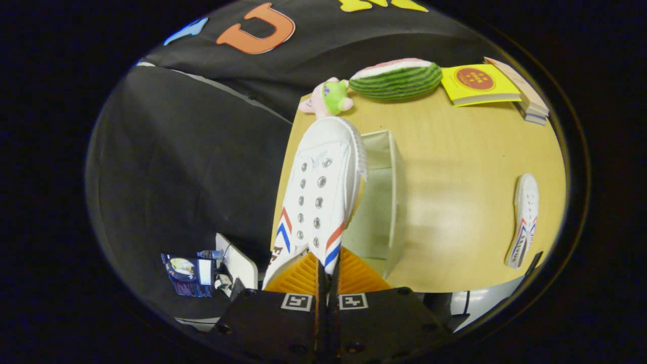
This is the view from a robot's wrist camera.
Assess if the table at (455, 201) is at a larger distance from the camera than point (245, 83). no
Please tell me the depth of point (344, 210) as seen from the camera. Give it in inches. 4.6 inches
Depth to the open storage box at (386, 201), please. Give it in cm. 37.5 centimeters
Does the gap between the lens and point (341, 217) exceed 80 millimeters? yes
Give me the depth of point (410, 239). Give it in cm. 32.2 centimeters
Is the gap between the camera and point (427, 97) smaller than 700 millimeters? yes
